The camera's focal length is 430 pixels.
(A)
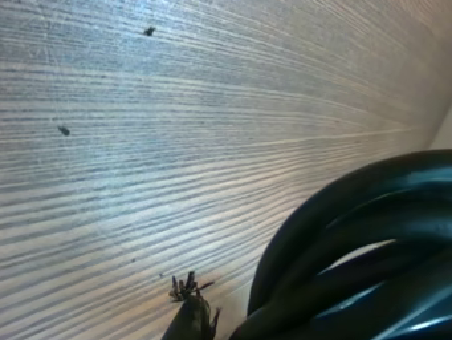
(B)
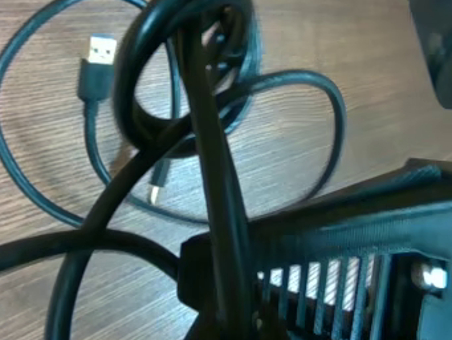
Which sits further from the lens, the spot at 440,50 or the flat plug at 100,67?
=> The flat plug at 100,67
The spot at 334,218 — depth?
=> About 0.106 m
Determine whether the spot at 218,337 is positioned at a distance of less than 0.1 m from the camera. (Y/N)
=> Y
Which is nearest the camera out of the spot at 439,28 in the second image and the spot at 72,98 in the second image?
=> The spot at 439,28 in the second image
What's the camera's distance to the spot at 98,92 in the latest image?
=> About 0.268 m
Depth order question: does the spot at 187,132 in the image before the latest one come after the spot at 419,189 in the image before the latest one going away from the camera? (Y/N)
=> Y
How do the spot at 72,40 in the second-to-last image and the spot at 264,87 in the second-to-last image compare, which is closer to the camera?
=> The spot at 72,40 in the second-to-last image
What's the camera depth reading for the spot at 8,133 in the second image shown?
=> About 0.238 m
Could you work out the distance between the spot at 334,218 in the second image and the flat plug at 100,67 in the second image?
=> About 0.207 m
